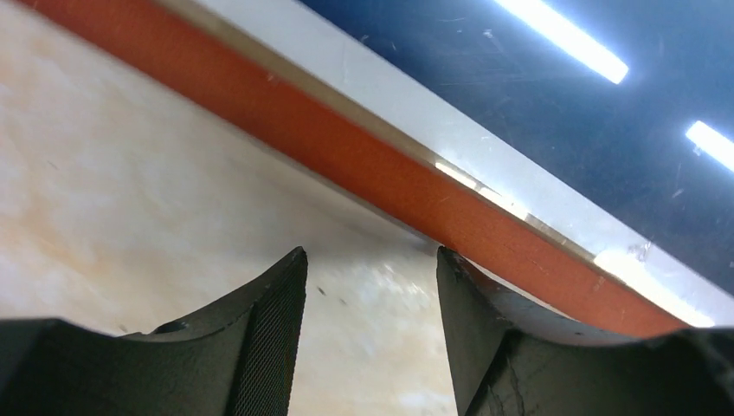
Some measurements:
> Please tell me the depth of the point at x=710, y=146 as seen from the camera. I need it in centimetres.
around 13.5 centimetres
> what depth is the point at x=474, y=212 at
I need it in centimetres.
around 14.3 centimetres
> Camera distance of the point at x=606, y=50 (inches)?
around 4.9 inches
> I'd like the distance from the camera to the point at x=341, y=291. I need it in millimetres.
around 159 millimetres
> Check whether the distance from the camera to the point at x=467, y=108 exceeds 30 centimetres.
no
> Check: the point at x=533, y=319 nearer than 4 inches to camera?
yes
